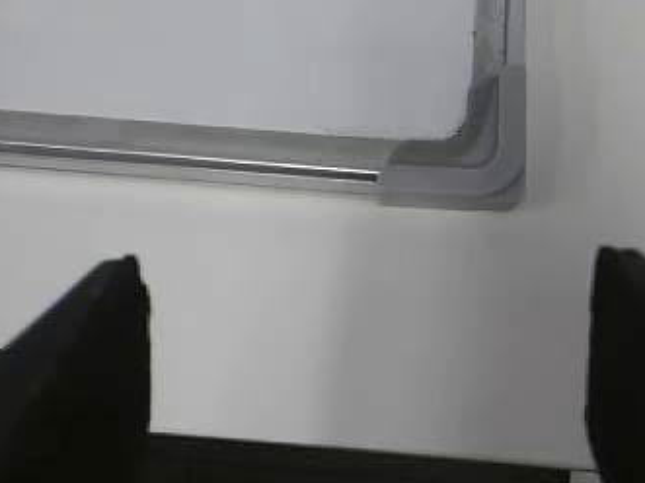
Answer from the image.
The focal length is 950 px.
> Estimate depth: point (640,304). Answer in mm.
103 millimetres
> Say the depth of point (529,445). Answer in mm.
293 millimetres
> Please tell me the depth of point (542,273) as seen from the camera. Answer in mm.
304 millimetres
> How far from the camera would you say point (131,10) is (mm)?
334 millimetres
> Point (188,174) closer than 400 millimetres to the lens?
Yes
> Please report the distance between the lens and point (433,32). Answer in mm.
316 millimetres
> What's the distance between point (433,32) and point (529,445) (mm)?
135 millimetres
